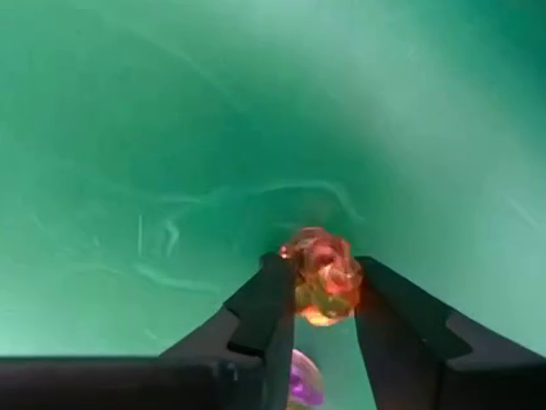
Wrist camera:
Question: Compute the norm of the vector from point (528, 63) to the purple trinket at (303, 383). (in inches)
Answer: 4.0

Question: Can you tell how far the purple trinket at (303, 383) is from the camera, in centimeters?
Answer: 11.9

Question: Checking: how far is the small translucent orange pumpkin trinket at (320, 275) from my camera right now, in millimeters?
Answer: 94

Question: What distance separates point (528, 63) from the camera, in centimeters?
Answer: 9.5

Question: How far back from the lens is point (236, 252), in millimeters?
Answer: 108

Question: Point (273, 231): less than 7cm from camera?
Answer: no

